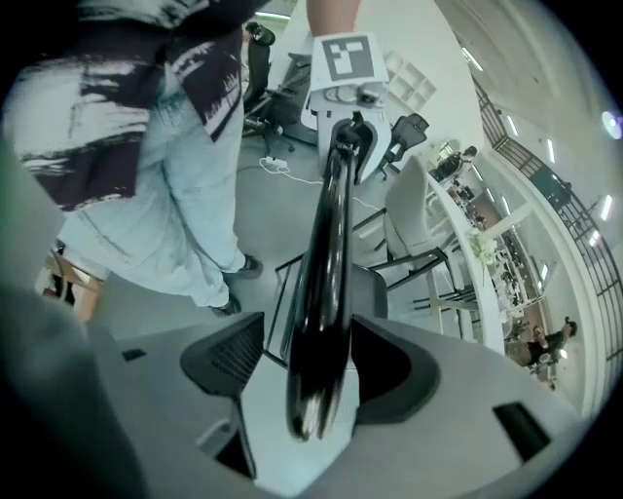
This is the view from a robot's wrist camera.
Estimate depth: pixel (254, 150).
4.5 ft.
Who's farther from the camera here, pixel (274, 212) or pixel (409, 255)?
Pixel (274, 212).
Compare the depth of pixel (414, 239) and pixel (306, 114); which is closer to the camera?
Pixel (414, 239).
For this image, determine the depth of pixel (367, 201).
5.9 ft.
What distance separates pixel (364, 214) from the camera?
5.3 ft.
